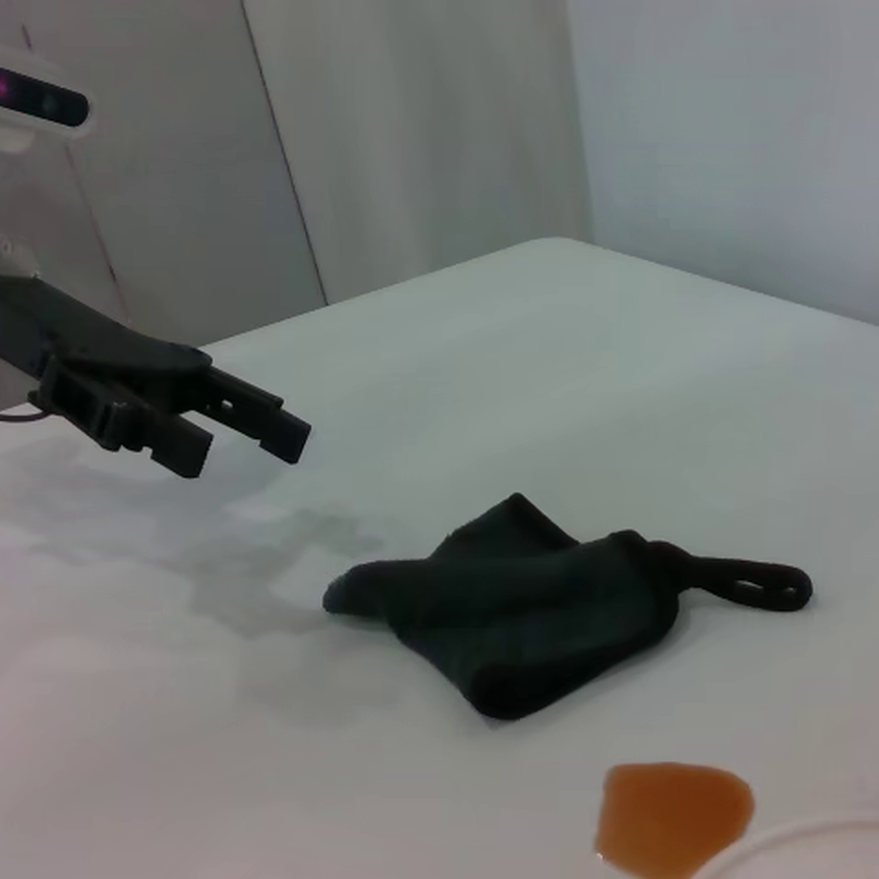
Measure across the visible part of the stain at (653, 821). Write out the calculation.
Real size ~ 4.4 cm
Edges: (599, 821), (749, 821)
Apparent size = 749 - 599 = 150 px
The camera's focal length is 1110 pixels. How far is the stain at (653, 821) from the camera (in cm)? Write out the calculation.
Depth = focal length * real size / apparent size = 1110 * 4.4 / 150 = 32.6 cm
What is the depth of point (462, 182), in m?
1.27
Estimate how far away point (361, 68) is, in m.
1.43
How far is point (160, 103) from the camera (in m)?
1.75
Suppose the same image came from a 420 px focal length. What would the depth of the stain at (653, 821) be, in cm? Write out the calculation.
Depth = focal length * real size / apparent size = 420 * 4.4 / 150 = 12.3 cm
